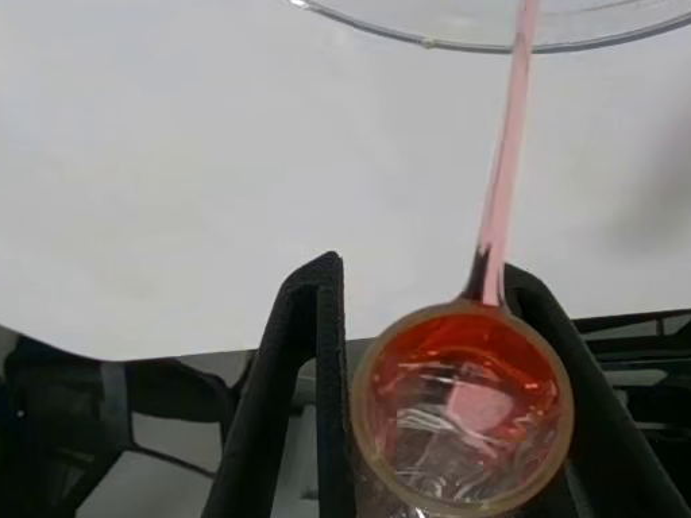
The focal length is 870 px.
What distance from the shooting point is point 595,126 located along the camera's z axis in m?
0.210

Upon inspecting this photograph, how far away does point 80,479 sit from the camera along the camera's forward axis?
2.006 m

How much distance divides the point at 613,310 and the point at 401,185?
0.098m

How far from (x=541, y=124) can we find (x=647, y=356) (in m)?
0.164

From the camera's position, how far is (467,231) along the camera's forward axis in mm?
272

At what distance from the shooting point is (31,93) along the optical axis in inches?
9.87

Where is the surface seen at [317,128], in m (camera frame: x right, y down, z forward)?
(-0.007, -0.034, 0.236)

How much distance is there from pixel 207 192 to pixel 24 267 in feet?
0.491

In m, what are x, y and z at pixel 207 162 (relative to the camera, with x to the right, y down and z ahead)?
(-0.042, -0.029, 0.266)

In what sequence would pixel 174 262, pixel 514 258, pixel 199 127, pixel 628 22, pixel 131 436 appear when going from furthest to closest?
pixel 131 436 > pixel 174 262 > pixel 514 258 > pixel 199 127 > pixel 628 22

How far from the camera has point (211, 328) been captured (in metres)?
0.418

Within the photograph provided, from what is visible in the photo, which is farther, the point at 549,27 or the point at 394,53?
the point at 394,53

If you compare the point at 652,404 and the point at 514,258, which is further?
the point at 652,404

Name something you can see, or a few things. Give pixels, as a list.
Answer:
- tube [460,413]
- container [315,0]

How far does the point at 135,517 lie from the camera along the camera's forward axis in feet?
8.134

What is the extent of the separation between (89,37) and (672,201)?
0.513 feet

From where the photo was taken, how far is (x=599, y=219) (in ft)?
0.815

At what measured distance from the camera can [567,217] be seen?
0.252 metres
